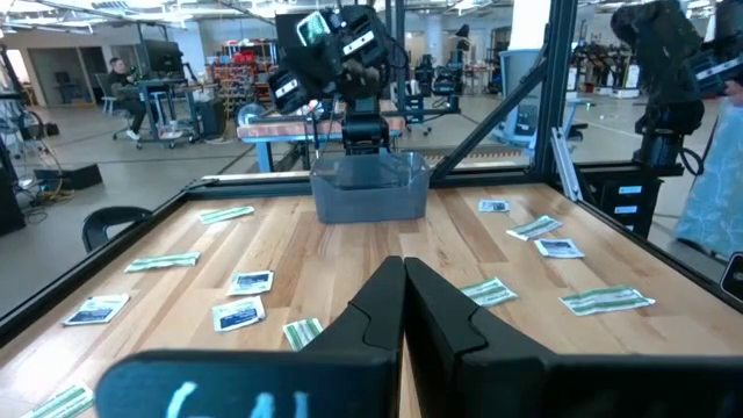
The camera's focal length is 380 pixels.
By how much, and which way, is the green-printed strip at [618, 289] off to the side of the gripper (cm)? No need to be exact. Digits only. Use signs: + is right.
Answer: 26
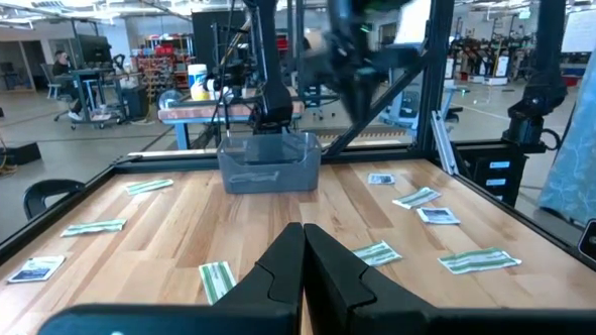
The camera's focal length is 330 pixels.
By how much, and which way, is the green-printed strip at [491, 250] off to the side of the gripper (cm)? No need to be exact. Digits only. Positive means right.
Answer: 27
